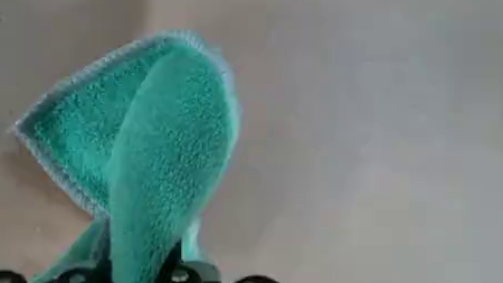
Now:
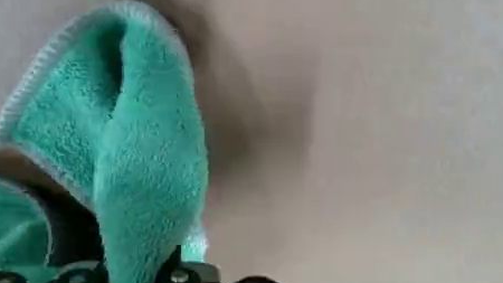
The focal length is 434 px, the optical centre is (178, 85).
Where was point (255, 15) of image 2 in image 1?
[323, 136]
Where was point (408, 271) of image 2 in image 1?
[369, 282]
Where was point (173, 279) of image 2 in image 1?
on the gripper
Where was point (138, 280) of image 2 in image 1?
on the gripper
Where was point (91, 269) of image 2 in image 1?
on the gripper
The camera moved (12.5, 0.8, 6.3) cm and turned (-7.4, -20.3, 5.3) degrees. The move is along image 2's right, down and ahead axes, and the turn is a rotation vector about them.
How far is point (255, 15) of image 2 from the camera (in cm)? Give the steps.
Same point in image 1: (323, 136)
Lens distortion: small
Without the rotation = (323, 136) rotated by (7.4, 20.3, -5.3) degrees = (528, 59)
Shift in x = 528 - 255 = 273 px
Pixels from centre = 528 - 178 = 350 px
Depth = (focal length · move right - pixels from centre · move ahead) / shift = (434 · 12.5 - 350 · 6.3) / 273 = (5425 - 2205) / 273 = 3220 / 273 = 11.8 cm
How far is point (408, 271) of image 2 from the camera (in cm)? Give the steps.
Same point in image 1: (369, 282)
Lens distortion: small
Without the rotation = (369, 282) rotated by (7.4, 20.3, -5.3) degrees = (600, 230)
Shift in x = 600 - 408 = 192 px
Pixels from centre = 600 - 178 = 422 px
Depth = (focal length · move right - pixels from centre · move ahead) / shift = (434 · 12.5 - 422 · 6.3) / 192 = (5425 - 2658.6) / 192 = 2766.4 / 192 = 14.4 cm
